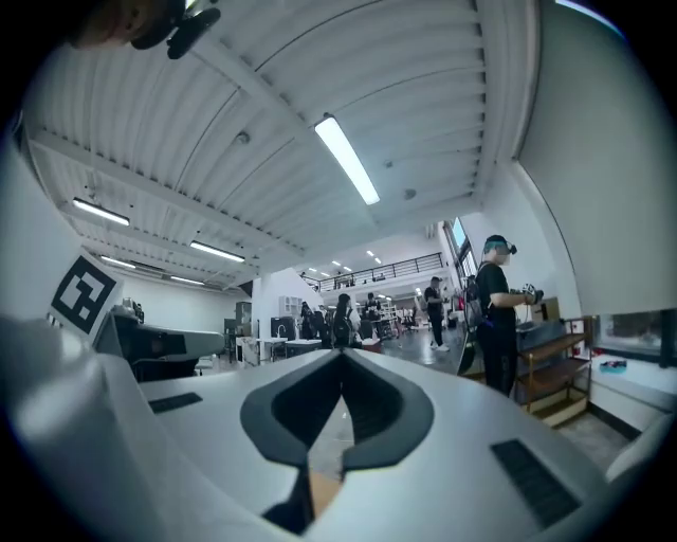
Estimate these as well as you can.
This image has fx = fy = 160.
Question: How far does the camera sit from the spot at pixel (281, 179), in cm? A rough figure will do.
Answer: 178

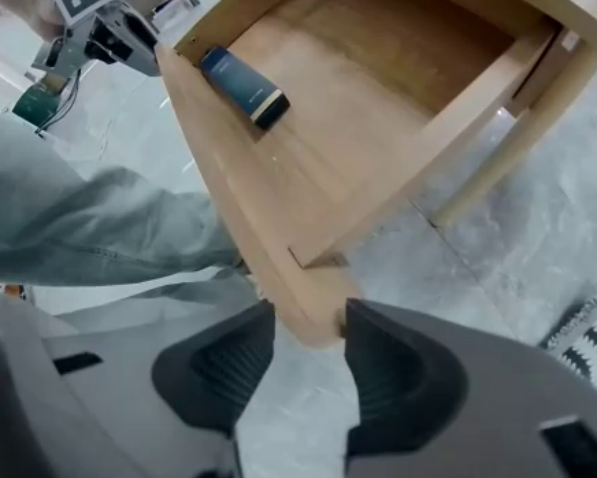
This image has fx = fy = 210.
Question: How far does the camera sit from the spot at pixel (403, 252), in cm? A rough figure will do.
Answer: 43

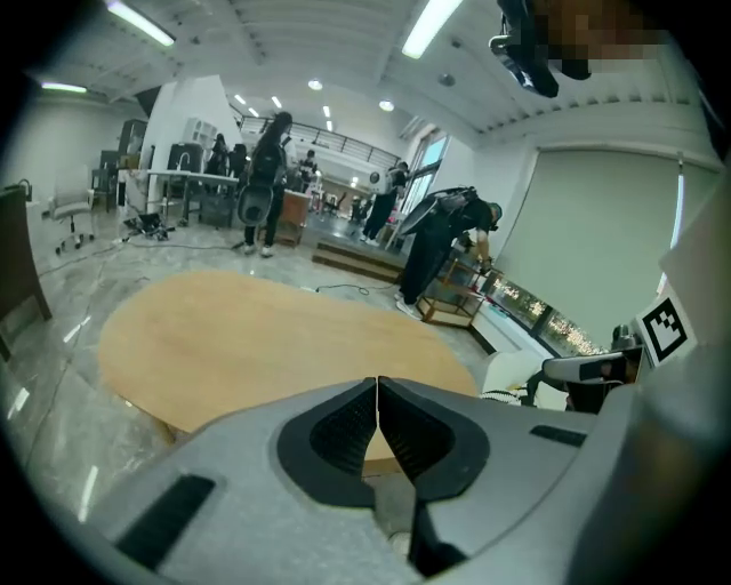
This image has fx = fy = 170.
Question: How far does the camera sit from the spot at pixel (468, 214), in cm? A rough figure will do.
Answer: 128

